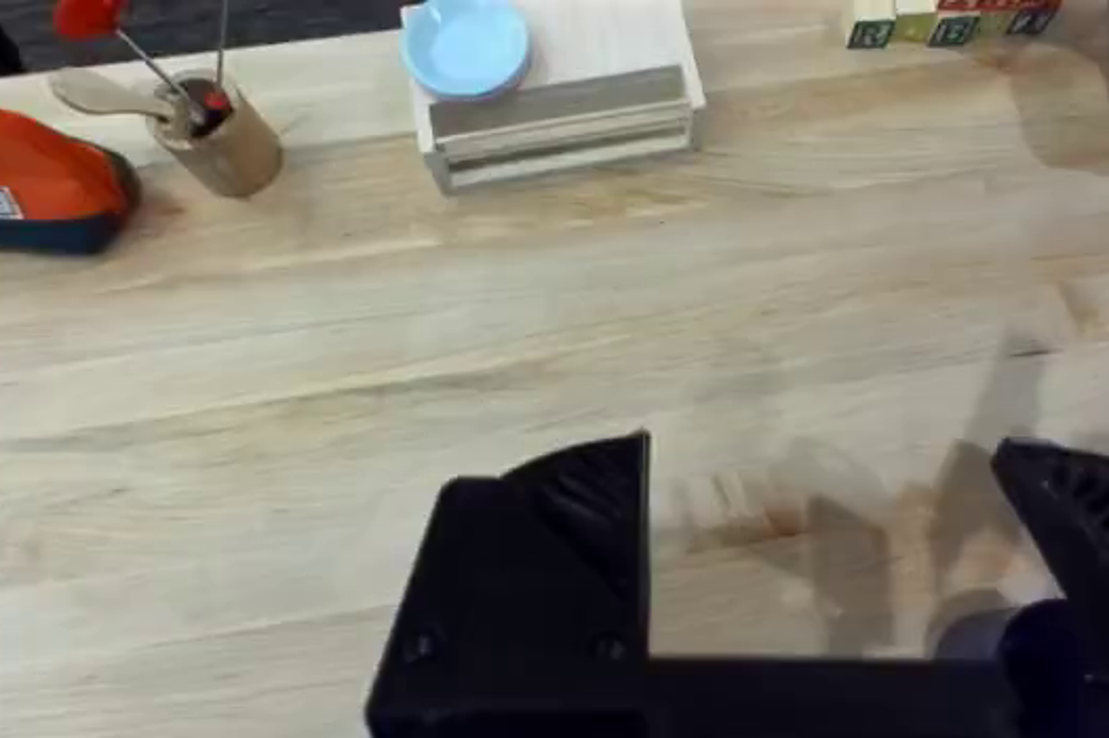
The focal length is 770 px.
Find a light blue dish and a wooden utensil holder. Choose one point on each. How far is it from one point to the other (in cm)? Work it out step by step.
Light blue dish: pixel (467, 43), depth ≈ 48.8 cm
Wooden utensil holder: pixel (222, 144), depth ≈ 48.3 cm
Offset in the image plane ≈ 16.6 cm
Depth offset = 48.8 - 48.3 = 0.5 cm
Straight-line distance = sqrt(offset in the image plane^2 + depth offset^2) = sqrt(16.6^2 + 0.5^2) = 16.6 cm
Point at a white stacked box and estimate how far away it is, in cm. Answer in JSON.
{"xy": [555, 117], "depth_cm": 50.9}
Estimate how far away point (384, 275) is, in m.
0.516
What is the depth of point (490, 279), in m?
0.517
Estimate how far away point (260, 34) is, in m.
1.376
